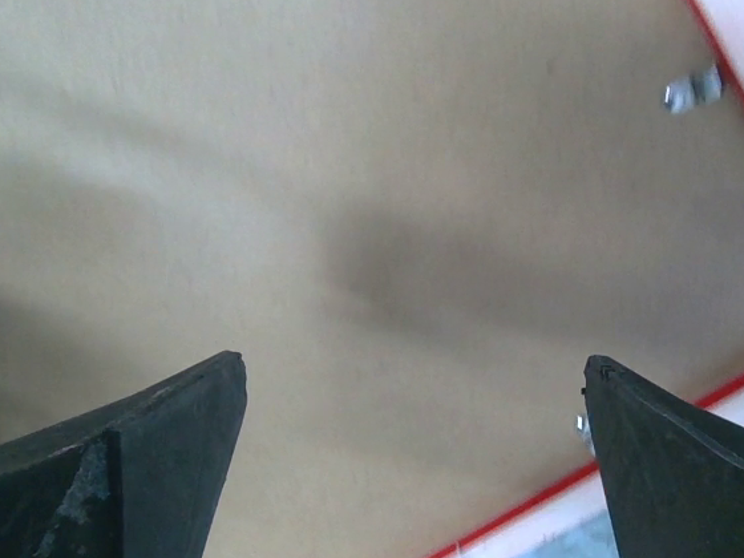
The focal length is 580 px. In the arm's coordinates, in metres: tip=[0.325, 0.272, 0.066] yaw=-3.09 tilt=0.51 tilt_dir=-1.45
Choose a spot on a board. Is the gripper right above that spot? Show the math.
Board: at (392, 217)
Where the gripper would land: (425, 291)
Gap right in the image ≈ -0.011 m
Gap up in the image ≈ 0.027 m
Image right, in the arm's axes = (cos(yaw), sin(yaw)) = (cos(-3.09), sin(-3.09)) = (-0.999, -0.052)
Image up, in the arm's axes = (-sin(yaw), cos(yaw)) = (0.052, -0.999)
Move = gap right * image right + gap up * image up = -0.011 * (-0.999, -0.052) + 0.027 * (0.052, -0.999) = (0.012, -0.026) m
New position = tip + move = (0.325, 0.272) + (0.012, -0.026) = (0.337, 0.246) m
Distance to move = sqrt(0.012^2 + (-0.026)^2) = 0.029 m
Lined up (within 0.02 m)? 0.029 >= 0.02, so no
